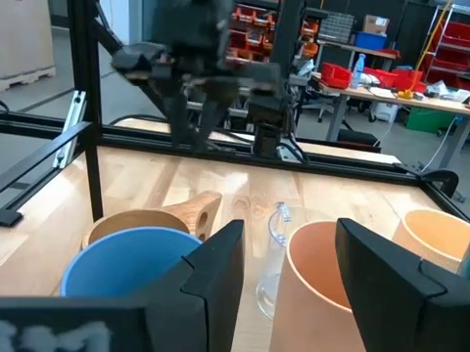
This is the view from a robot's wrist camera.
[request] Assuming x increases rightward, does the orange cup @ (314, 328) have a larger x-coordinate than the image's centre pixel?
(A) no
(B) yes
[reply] (B)
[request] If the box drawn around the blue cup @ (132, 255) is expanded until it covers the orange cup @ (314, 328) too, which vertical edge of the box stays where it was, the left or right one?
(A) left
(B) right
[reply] (A)
